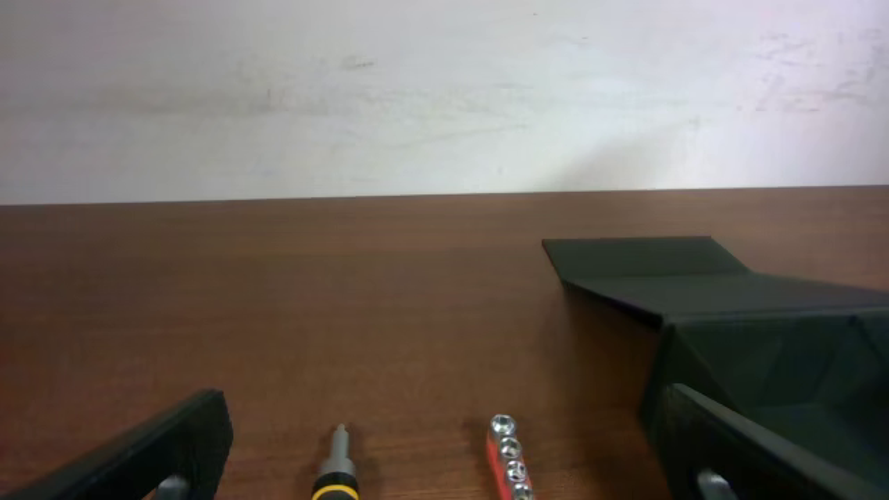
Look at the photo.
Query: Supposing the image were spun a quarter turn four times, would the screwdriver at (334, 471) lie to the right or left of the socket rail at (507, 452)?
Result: Left.
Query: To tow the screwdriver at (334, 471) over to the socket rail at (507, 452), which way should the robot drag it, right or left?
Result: Right.
